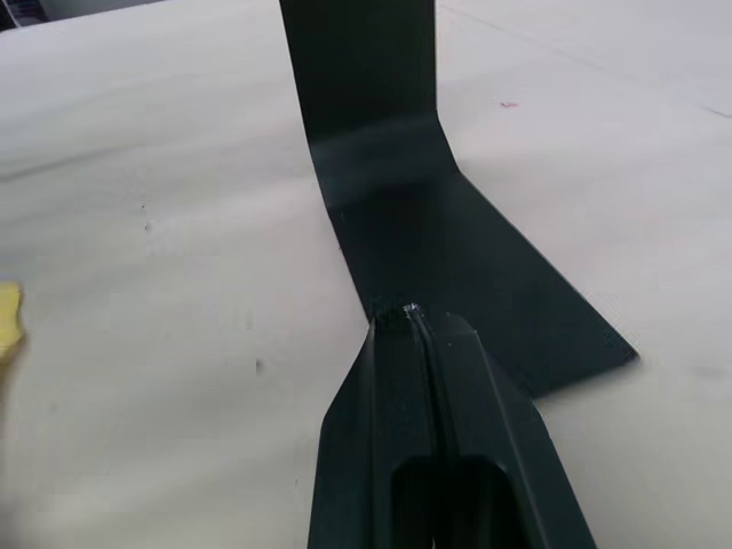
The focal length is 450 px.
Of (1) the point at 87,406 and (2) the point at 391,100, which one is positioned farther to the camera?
(2) the point at 391,100

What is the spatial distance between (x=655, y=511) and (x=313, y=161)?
13.7 centimetres

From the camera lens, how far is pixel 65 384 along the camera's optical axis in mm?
116

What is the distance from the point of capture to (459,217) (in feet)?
0.480

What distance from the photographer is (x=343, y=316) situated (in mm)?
124

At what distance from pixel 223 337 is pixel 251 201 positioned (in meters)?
0.068

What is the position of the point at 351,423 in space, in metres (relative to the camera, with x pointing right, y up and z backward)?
(-0.003, -0.022, -0.066)

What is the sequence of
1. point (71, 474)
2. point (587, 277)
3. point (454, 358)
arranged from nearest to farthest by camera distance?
point (454, 358) → point (71, 474) → point (587, 277)

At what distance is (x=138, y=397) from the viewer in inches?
4.36

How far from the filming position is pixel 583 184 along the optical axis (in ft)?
0.517

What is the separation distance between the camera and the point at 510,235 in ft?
0.459

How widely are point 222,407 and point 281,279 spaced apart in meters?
0.044

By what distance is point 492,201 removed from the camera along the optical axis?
0.516ft

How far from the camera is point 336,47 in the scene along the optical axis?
137mm

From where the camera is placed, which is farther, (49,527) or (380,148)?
(380,148)

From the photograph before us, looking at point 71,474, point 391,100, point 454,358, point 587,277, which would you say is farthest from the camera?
point 391,100

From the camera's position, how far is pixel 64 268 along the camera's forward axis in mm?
154

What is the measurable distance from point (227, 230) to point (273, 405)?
77mm

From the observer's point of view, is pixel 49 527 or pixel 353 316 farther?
pixel 353 316

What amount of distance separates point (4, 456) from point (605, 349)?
0.143 meters

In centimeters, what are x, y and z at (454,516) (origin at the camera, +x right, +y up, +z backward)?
(1.2, -3.3, -6.1)

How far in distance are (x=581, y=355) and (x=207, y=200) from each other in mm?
143

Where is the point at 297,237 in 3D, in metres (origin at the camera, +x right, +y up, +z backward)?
(-0.024, 0.013, -0.153)
